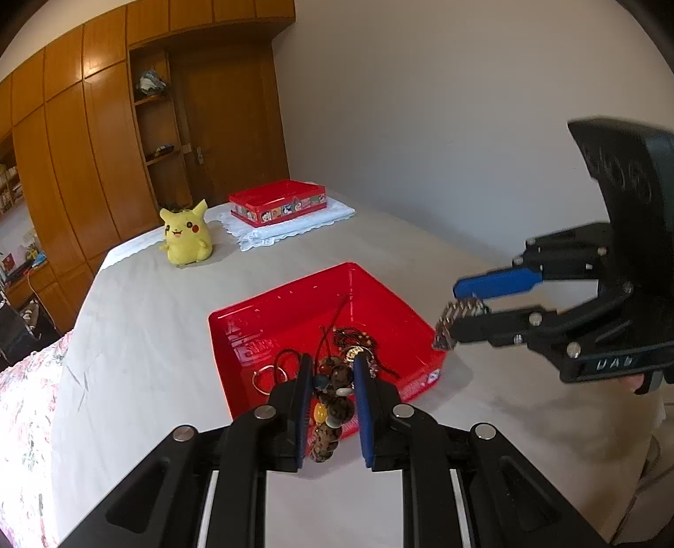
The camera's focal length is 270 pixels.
Check which of the spot at pixel [309, 79] and the spot at pixel [234, 170] is farther from the camera.

The spot at pixel [234, 170]

distance from camera to the spot at pixel [116, 388]? Say it as you would aloud.

Thirty-one centimetres

Need the closer of the spot at pixel [320, 76] and the spot at pixel [268, 380] to the camera.

The spot at pixel [268, 380]

Which is at less depth: the spot at pixel [506, 402] or the spot at pixel [266, 257]?

The spot at pixel [506, 402]

